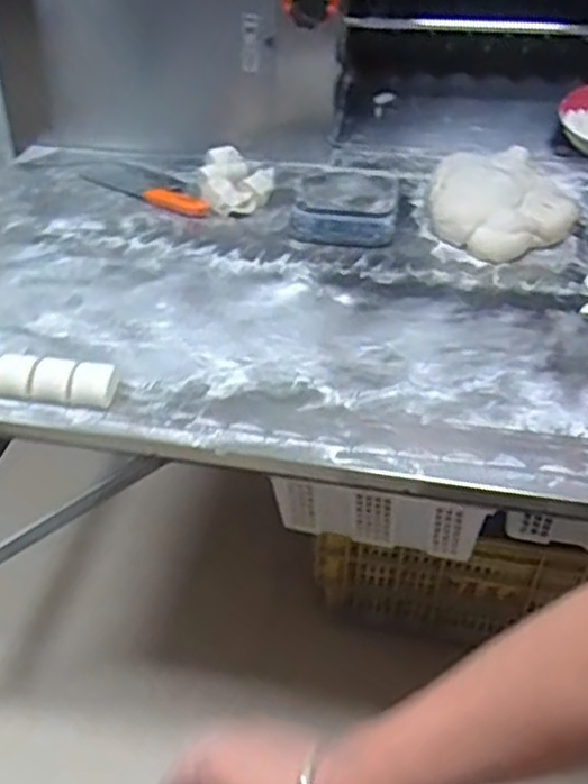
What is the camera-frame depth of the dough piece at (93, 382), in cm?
92.7
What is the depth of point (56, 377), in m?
0.922
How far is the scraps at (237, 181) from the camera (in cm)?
134.4
